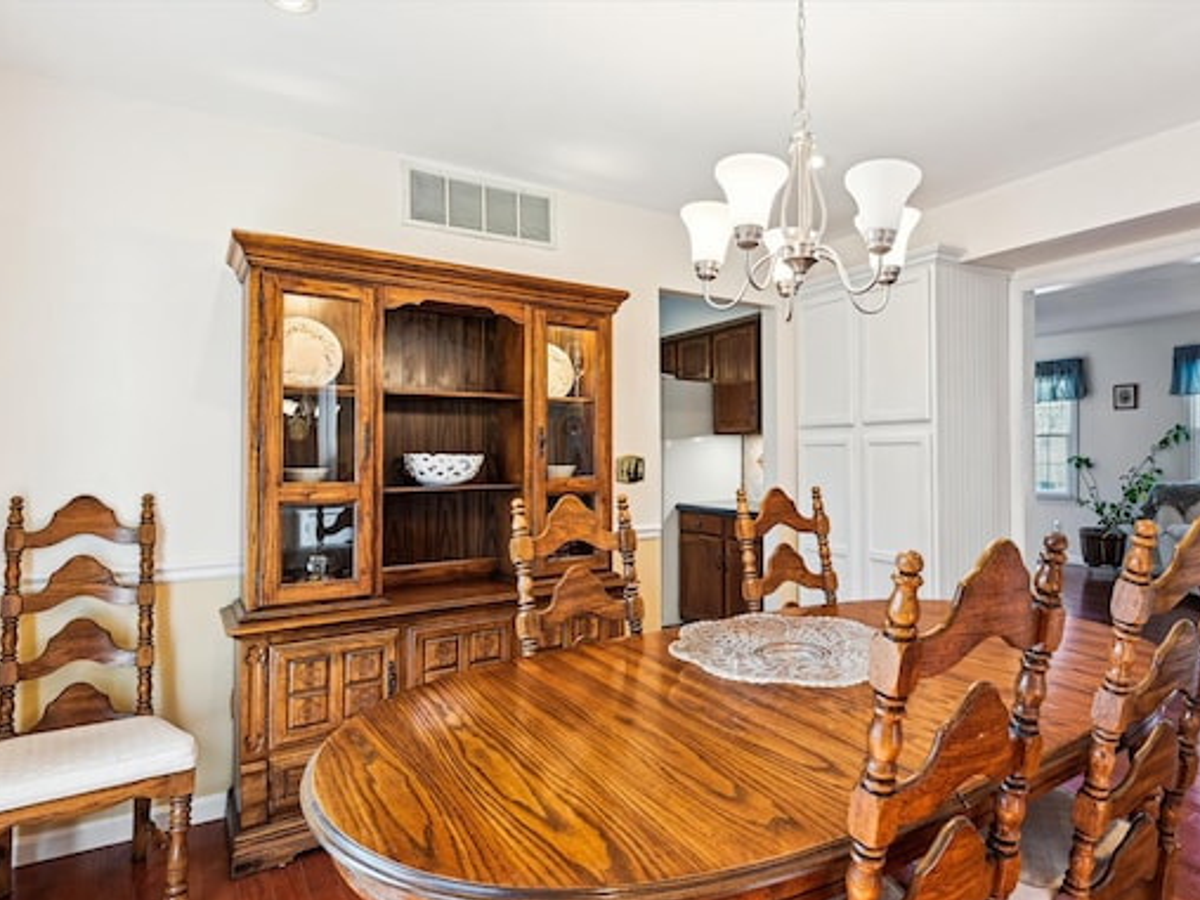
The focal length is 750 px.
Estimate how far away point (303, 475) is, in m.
2.55
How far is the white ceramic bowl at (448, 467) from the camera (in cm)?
299.6
